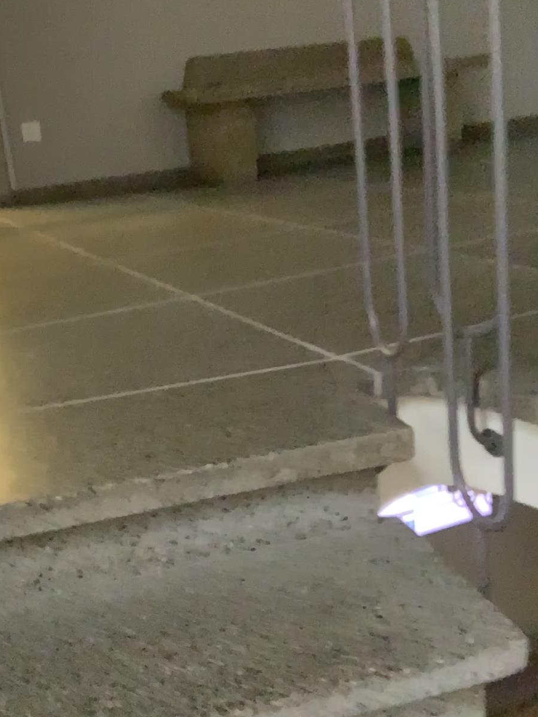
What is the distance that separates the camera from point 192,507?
1.36 m

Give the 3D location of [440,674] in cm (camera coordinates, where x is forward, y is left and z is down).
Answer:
(112, -19, 36)

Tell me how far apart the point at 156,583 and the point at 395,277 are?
648 millimetres

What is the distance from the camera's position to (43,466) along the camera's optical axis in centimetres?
134

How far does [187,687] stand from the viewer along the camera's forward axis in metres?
1.10

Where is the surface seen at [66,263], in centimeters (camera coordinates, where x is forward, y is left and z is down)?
(287, 61, -28)

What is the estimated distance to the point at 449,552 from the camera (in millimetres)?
1374

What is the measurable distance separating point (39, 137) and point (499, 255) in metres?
4.00

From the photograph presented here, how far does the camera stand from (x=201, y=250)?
288 cm

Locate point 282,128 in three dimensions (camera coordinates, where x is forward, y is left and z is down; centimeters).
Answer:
(478, -7, -114)

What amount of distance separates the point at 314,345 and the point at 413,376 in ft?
0.77

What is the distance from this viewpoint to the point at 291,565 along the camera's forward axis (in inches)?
52.7

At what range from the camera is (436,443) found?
1683mm

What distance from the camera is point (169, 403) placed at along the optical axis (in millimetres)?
1543

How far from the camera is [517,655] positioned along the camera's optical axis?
3.79ft

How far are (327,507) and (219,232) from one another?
190 cm
